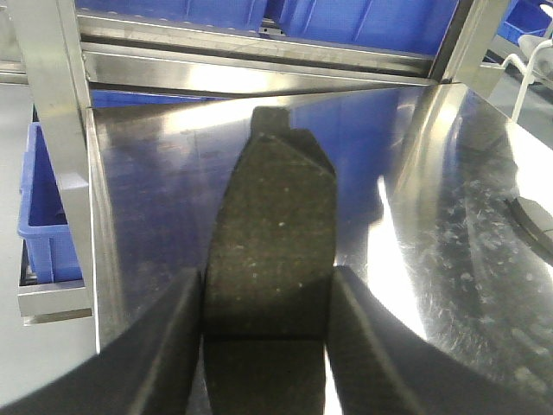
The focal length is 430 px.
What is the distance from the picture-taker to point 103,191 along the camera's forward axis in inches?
17.40

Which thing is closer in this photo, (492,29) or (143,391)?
(143,391)

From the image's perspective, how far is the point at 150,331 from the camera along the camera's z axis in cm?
8.3

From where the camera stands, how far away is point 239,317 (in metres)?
0.116

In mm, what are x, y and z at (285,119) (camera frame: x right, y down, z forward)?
(5, -19, 119)

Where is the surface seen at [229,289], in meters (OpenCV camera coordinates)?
(-0.010, 0.027, 0.115)

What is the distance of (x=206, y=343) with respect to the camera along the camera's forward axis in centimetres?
11.6

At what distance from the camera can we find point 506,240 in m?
0.456

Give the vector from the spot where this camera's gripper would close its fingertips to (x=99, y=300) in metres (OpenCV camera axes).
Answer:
(-0.135, 0.060, 0.226)

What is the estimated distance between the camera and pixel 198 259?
1.270 feet

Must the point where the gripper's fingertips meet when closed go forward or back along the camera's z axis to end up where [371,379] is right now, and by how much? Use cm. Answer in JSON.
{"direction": "back", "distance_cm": 4.3}

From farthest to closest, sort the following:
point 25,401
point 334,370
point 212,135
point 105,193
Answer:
point 212,135 → point 105,193 → point 334,370 → point 25,401

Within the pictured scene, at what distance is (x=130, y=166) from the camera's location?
1.566ft

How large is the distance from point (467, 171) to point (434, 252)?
0.168m

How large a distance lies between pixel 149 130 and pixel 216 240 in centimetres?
44.9

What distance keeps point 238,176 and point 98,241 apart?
320mm

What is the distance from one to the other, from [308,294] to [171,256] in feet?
0.943

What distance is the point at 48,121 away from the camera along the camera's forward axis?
54.5 cm

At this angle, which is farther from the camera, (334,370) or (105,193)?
(105,193)

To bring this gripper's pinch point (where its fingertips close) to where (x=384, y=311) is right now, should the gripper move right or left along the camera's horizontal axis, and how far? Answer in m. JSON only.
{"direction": "right", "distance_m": 0.024}

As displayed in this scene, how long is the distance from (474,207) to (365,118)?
0.661 ft

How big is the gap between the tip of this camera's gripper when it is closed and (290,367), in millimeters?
22

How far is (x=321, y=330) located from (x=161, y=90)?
0.531 meters

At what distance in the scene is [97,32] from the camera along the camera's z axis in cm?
55.2

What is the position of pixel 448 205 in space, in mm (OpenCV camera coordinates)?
(207, 19, 490)

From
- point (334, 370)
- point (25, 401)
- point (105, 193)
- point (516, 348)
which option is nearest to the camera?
point (25, 401)

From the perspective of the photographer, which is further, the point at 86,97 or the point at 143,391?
the point at 86,97
